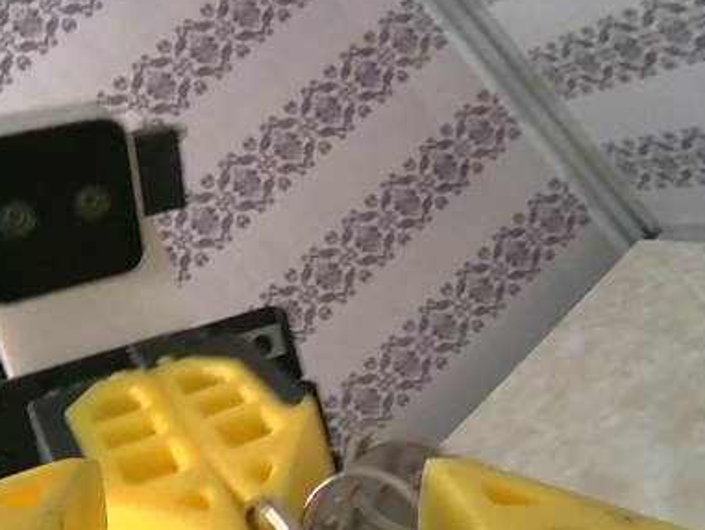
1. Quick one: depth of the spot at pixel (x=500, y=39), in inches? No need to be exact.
32 in
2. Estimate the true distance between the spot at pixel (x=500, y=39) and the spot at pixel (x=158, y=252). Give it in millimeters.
700 mm
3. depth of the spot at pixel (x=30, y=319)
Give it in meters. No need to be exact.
0.17 m
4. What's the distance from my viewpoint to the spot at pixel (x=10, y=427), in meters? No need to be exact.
0.16 m
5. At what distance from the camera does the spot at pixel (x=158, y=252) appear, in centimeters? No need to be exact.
19 cm
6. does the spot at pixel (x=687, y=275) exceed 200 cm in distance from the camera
nope
